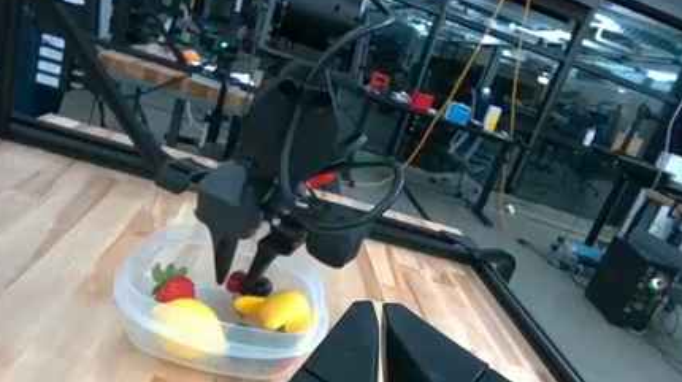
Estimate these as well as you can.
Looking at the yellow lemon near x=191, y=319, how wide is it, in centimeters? It's about 4.5 centimeters across.
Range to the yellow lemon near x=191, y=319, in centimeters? It's about 38.3 centimeters away.
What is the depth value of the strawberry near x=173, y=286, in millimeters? Looks like 421 millimeters.
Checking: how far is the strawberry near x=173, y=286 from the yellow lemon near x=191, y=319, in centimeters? They're about 5.0 centimeters apart.
